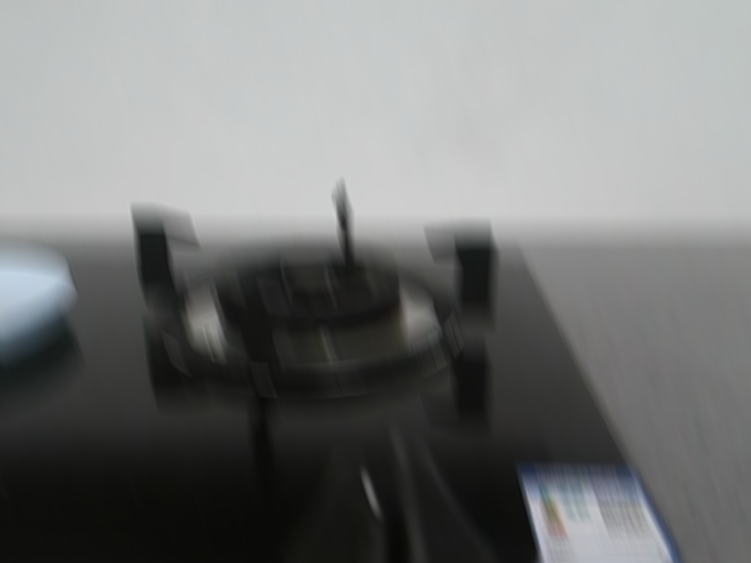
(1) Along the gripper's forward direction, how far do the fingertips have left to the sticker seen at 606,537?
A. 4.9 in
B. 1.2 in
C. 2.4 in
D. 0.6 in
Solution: A
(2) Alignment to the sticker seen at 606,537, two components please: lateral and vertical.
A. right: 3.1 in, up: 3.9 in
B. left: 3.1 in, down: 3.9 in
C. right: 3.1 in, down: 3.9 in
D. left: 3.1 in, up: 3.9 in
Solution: C
